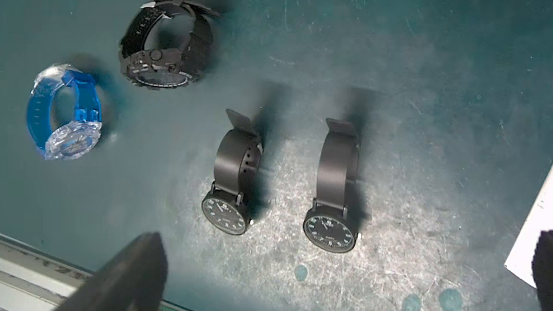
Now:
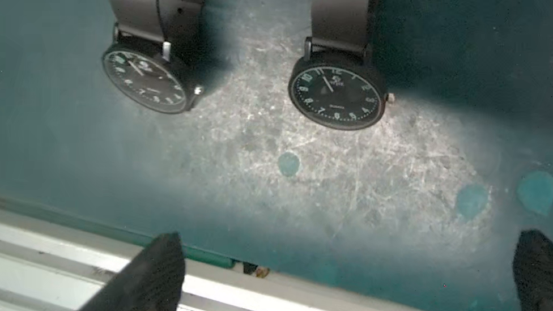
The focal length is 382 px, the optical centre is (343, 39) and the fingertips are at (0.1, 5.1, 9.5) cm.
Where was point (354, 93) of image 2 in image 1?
[339, 231]
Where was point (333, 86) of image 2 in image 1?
[327, 226]
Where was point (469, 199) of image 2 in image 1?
[410, 304]
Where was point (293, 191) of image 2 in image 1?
[303, 291]
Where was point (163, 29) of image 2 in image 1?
[239, 187]
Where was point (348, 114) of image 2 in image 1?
[336, 242]
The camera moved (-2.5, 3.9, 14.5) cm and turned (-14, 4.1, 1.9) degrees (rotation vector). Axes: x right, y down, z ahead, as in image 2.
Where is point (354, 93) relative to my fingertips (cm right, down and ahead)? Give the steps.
Match in image 1: (339, 231)
Lens distortion: small
With the camera's turn undone = (339, 231) rotated by (14, -4.1, -1.9) degrees = (317, 126)
Disparity in x = 317 - 354 = -37 px
Pixels from centre = 317 - 343 = -26 px
Depth = (focal length * move right - pixels from centre * move ahead) / disparity = (382 * (-2.5) - (-26) * 14.5) / (-37) = (-955 - (-377)) / (-37) = -578 / (-37) = 15.6 cm
Right of the camera = (x - centre x) * depth / focal length = (354 - 343) * 15.6 / 382 = 0.4 cm
Down from the camera = (y - centre y) * depth / focal length = (93 - 39) * 15.6 / 382 = 2.2 cm
Offset = (right, down, depth) - fingertips = (0.4, 2.2, 15.6) - (0.1, 5.1, 9.5) = (0.3, -2.9, 6.1) cm
If I closed now, would that point be between the fingertips? no
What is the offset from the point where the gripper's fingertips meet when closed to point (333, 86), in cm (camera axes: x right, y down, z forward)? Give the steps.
Match in image 1: (327, 226)
Lens distortion: small, but non-square pixels can throw off triangulation
Depth by eye ≈ 15.3 cm
Right of the camera = (x - centre x) * depth / focal length = (333 - 343) * 15.3 / 382 = -0.4 cm
Down from the camera = (y - centre y) * depth / focal length = (86 - 39) * 15.3 / 382 = 1.9 cm
Offset = (right, down, depth) - fingertips = (-0.4, 1.9, 15.3) - (0.1, 5.1, 9.5) = (-0.5, -3.2, 5.8) cm
If I closed now, would that point be between the fingertips? no
